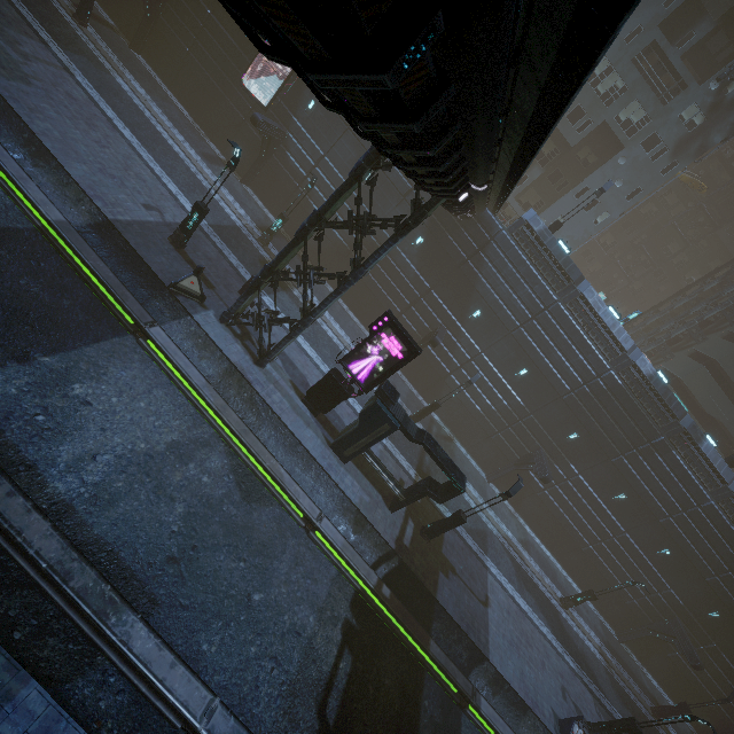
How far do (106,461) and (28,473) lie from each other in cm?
175

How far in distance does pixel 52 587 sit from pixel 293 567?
7.13 m

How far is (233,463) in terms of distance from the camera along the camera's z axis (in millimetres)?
14055

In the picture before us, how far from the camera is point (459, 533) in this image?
21.5 m

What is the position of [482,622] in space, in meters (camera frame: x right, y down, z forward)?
(5.70, 12.61, 18.14)

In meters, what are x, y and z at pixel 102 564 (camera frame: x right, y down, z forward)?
(-6.76, 5.06, 9.39)

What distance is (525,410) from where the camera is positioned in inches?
1080

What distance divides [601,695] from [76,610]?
29865 mm

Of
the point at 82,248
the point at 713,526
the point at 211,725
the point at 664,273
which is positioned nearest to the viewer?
the point at 211,725

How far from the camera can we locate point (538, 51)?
404 centimetres

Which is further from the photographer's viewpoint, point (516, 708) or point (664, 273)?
point (664, 273)

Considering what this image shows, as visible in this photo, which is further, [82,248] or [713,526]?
[713,526]

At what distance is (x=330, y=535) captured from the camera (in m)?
14.6

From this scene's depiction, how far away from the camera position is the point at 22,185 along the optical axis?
43.8 feet

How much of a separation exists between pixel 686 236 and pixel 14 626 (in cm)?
7458

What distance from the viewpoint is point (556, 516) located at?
2945 cm

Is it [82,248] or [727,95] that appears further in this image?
[727,95]

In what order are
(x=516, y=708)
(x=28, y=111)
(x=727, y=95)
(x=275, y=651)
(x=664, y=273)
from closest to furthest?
(x=275, y=651) < (x=28, y=111) < (x=516, y=708) < (x=727, y=95) < (x=664, y=273)

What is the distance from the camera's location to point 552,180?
38.2 metres

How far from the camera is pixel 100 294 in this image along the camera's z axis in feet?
45.2

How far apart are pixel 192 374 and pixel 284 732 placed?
37.8 ft

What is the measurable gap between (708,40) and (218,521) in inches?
2041

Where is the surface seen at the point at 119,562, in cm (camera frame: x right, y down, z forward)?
(-652, 516, 968)
